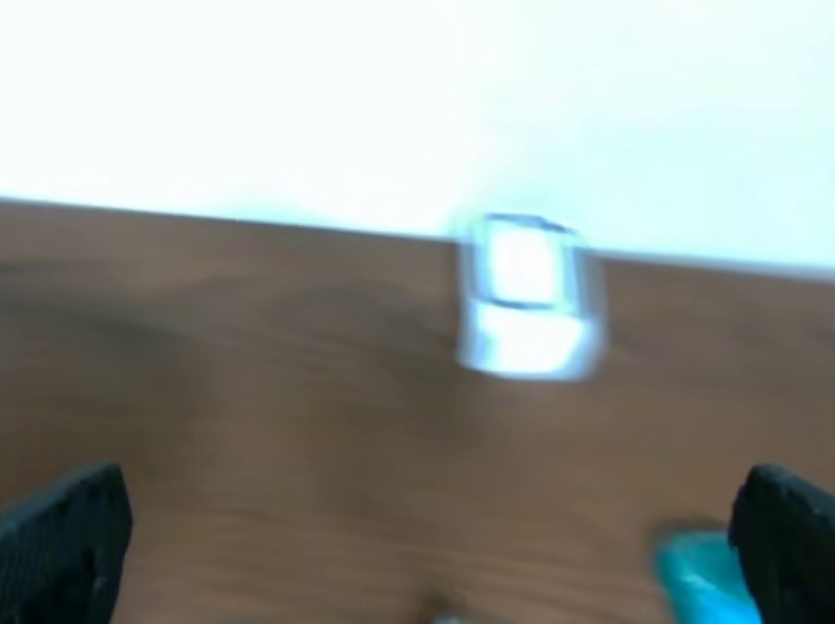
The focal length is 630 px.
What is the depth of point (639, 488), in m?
0.495
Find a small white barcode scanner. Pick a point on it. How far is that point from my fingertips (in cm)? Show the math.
Where the fingertips would meet: pixel (421, 498), depth ≈ 9.5 cm
Small white barcode scanner: pixel (532, 286), depth ≈ 52.1 cm
Ahead = object depth - fingertip depth = 52.1 - 9.5 = 42.6 cm
Right of the fingertips ≈ 8.7 cm
Down from the fingertips ≈ -2.4 cm
Distance = sqrt(ahead^2 + right^2 + down^2) = sqrt(42.6^2 + 8.7^2 + (-2.4)^2) = 43.5 cm
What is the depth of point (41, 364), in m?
0.478
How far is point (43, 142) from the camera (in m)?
0.524
